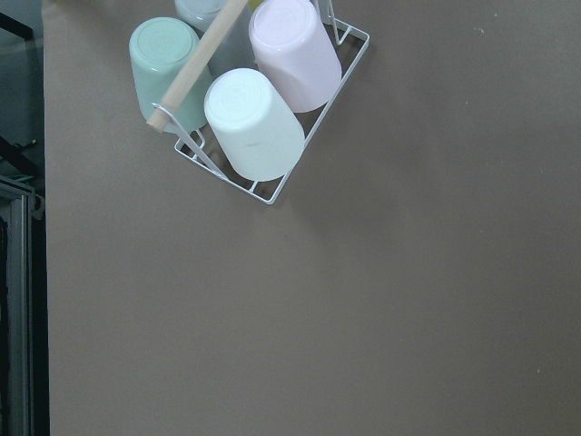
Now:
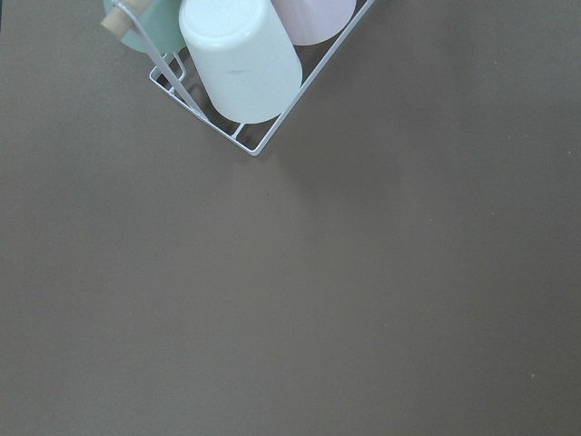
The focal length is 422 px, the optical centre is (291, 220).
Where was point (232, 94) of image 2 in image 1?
[250, 161]
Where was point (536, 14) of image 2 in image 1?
[497, 58]
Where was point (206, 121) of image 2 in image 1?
[226, 180]
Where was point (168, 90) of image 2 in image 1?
[191, 157]
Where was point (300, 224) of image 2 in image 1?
[315, 259]
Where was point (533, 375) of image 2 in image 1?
[538, 371]
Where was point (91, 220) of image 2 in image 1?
[135, 275]
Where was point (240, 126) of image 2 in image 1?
[255, 182]
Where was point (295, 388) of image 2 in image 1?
[328, 404]
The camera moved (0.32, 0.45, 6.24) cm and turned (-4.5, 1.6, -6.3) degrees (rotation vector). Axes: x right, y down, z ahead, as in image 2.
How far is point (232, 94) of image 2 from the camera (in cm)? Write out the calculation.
In image 1: (250, 161)
Lens distortion: small
Corrected for the turn = (250, 161) rotated by (4.5, -1.6, 6.3) degrees = (246, 122)
Shift in y = 122 - 94 = 28 px
Pixels from centre = 122 - 220 = -98 px
Depth = (focal length * move down - pixels from centre * move ahead) / shift = (422 * 0.45 - (-98) * 6.24) / 28 = (189.9 - (-611.52)) / 28 = 801.42 / 28 = 28.6 cm
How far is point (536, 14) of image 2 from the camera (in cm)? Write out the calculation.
In image 1: (497, 58)
Lens distortion: small
Corrected for the turn = (497, 58) rotated by (4.5, -1.6, 6.3) degrees = (507, 45)
Shift in y = 45 - 14 = 31 px
Pixels from centre = 45 - 220 = -175 px
Depth = (focal length * move down - pixels from centre * move ahead) / shift = (422 * 0.45 - (-175) * 6.24) / 31 = (189.9 - (-1092)) / 31 = 1281.9 / 31 = 41.4 cm
